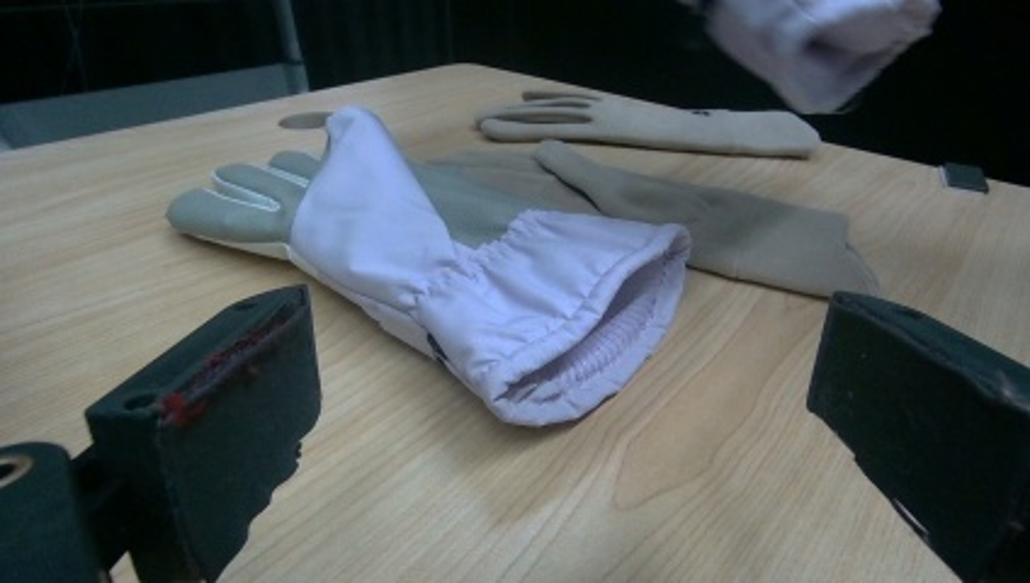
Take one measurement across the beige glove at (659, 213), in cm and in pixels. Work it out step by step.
Physical span: about 25.0 cm
Endpoints: (444, 159), (868, 267)
Span in the image = sqrt((868 - 444)^2 + (267 - 159)^2) = 438 px
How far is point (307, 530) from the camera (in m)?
0.139
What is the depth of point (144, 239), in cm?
26.8
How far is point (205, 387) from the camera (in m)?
0.062
